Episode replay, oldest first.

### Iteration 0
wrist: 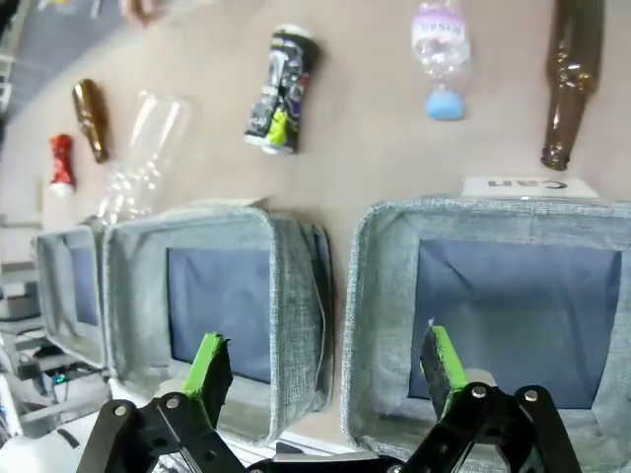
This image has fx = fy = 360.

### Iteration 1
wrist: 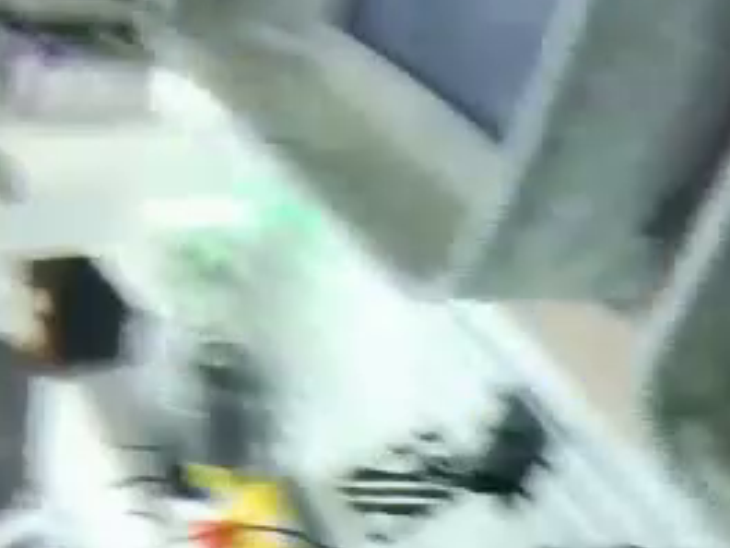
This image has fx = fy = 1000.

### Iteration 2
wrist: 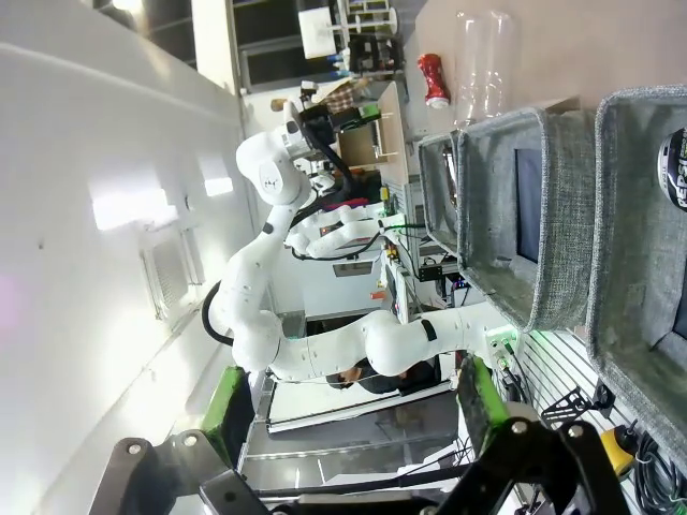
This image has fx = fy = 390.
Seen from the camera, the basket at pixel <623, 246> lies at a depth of 0.259 metres.
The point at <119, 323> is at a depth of 2.129 metres.
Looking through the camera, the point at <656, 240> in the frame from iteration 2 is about 0.254 metres away.
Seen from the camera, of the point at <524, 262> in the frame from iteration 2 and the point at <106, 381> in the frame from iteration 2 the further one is the point at <106, 381> in the frame from iteration 2.
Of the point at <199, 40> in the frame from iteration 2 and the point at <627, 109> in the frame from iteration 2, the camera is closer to the point at <627, 109> in the frame from iteration 2.
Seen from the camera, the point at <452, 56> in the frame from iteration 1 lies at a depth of 0.469 metres.
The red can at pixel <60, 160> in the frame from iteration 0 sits 0.589 metres from the camera.
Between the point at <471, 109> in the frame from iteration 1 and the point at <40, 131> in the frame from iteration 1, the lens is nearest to the point at <471, 109> in the frame from iteration 1.
